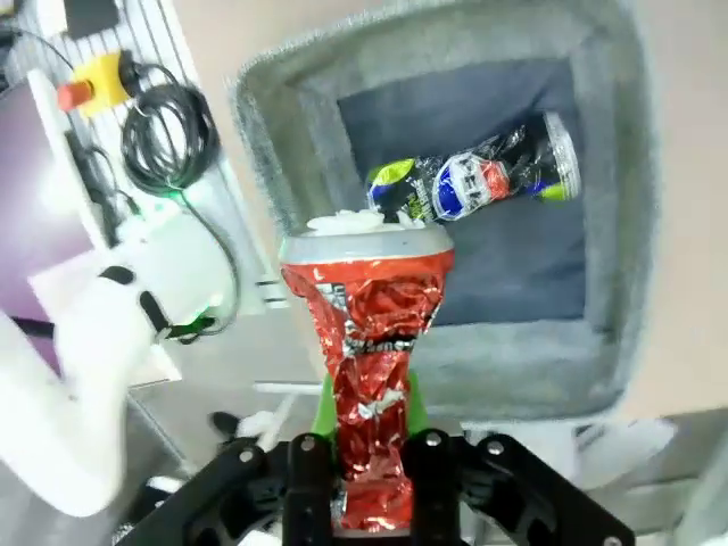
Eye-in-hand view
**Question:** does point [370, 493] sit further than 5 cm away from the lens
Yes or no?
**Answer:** Yes.

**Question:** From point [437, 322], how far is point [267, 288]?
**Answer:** 30.5 cm.

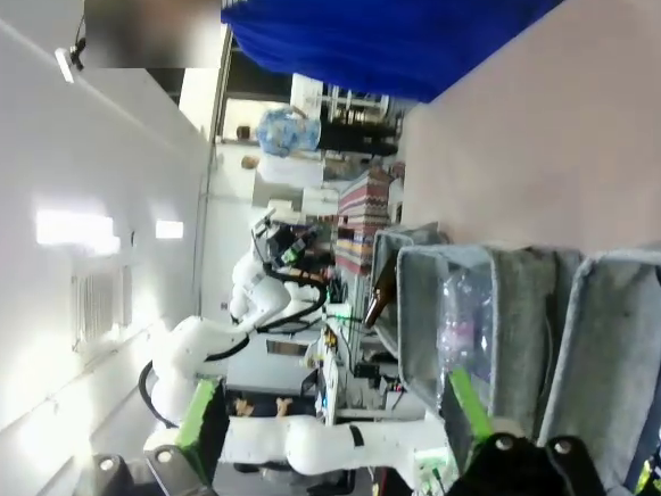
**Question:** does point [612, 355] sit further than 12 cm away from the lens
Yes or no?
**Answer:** Yes.

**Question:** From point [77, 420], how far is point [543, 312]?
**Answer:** 305.7 cm.

